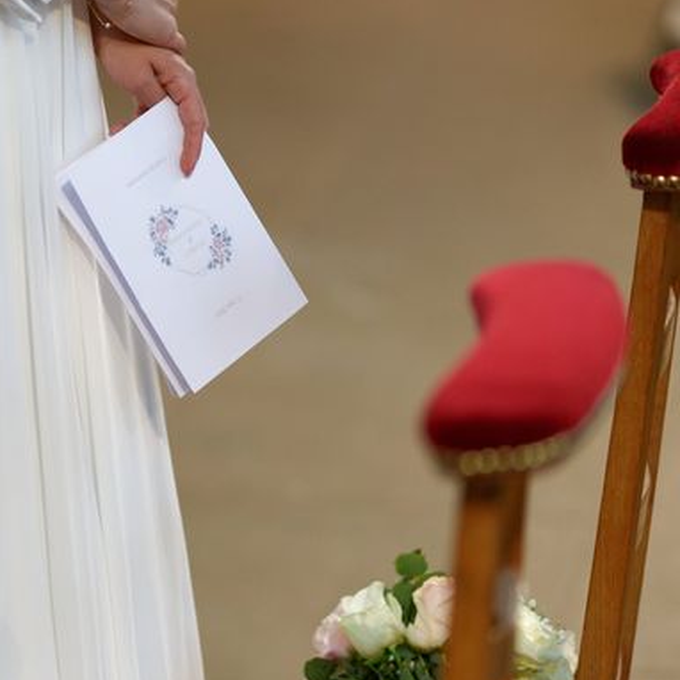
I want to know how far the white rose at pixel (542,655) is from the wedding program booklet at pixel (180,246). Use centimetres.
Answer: 44.5 cm.
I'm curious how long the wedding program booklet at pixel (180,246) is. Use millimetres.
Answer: 196 mm.
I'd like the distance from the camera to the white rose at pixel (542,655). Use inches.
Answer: 98.2 in.
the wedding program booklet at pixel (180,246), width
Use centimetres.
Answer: 12.3 cm.
